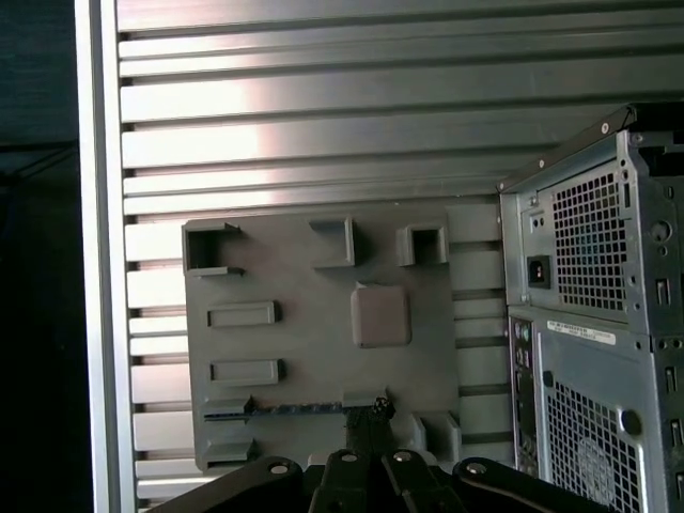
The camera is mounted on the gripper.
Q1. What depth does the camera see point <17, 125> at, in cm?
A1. Point <17, 125> sits about 121.8 cm away.

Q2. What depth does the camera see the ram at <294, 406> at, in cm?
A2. The ram at <294, 406> sits about 33.6 cm away.

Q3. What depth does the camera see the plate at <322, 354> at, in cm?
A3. The plate at <322, 354> sits about 34.4 cm away.

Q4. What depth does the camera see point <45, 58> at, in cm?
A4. Point <45, 58> sits about 122.4 cm away.

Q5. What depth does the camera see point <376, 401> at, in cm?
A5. Point <376, 401> sits about 32.9 cm away.

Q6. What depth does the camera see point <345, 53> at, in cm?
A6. Point <345, 53> sits about 35.8 cm away.

